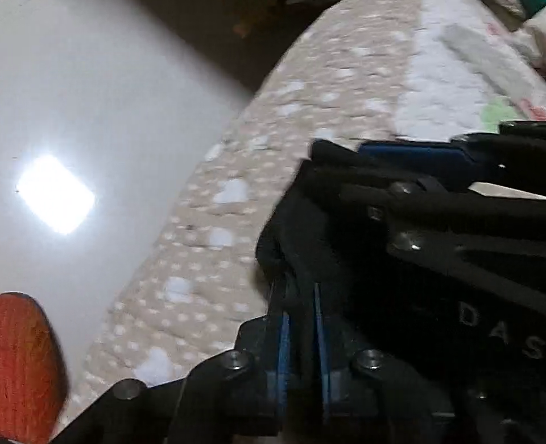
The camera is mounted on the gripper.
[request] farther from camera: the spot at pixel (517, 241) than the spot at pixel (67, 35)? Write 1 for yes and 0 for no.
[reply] 0
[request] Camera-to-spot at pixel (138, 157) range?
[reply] 467 mm
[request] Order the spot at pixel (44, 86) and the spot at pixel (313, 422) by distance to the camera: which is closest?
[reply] The spot at pixel (313, 422)
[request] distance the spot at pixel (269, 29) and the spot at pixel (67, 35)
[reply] 356 mm
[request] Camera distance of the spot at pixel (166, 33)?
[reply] 532 mm
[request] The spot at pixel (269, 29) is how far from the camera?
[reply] 540 mm
